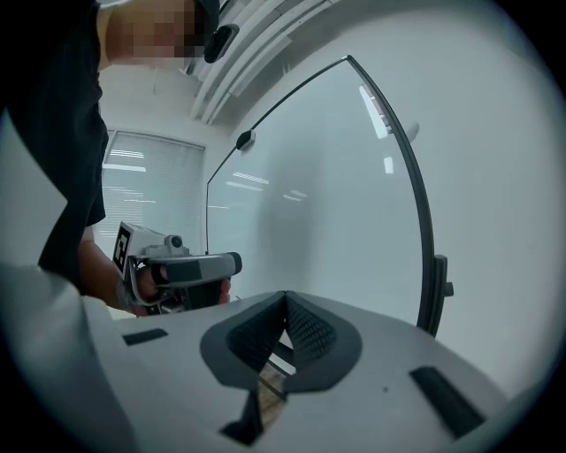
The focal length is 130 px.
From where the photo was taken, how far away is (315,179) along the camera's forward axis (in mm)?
314

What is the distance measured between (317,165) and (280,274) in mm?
328

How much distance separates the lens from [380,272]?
8.30 inches

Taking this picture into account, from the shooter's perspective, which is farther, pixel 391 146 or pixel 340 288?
pixel 340 288

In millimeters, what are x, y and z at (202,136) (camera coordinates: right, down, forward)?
(-1017, -1104, 1321)

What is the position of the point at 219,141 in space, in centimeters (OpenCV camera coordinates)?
(-83.9, -110.2, 147.0)

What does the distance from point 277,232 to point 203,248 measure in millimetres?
1228

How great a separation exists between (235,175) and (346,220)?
57.9 centimetres

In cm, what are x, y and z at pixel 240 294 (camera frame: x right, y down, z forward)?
(-21.0, 32.5, 57.7)

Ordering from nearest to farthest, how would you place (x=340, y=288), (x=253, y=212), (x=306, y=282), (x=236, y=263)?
(x=236, y=263) → (x=340, y=288) → (x=306, y=282) → (x=253, y=212)

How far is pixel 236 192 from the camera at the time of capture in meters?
0.615

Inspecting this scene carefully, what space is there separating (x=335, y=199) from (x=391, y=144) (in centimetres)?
16.0

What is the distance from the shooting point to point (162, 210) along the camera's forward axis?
40.85 inches

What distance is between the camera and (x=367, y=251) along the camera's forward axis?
9.10 inches

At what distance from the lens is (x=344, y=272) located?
263mm

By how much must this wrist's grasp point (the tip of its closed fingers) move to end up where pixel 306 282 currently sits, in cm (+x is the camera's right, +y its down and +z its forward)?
(6.5, 9.6, 22.5)

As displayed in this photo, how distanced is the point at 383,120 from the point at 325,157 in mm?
152

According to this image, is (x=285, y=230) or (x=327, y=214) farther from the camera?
(x=285, y=230)

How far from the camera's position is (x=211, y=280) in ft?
0.391

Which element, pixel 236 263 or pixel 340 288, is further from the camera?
pixel 340 288

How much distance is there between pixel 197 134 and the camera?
1.282 metres

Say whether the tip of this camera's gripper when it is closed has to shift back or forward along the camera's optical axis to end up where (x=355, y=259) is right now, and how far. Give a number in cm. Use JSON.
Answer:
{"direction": "forward", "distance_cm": 14.2}

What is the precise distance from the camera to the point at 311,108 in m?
0.316

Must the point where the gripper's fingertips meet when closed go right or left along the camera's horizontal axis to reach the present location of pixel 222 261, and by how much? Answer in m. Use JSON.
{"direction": "left", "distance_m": 0.055}

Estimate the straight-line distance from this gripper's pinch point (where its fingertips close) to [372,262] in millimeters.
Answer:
211

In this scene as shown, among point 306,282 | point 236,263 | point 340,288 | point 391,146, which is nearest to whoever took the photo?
point 236,263

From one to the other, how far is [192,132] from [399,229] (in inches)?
80.14
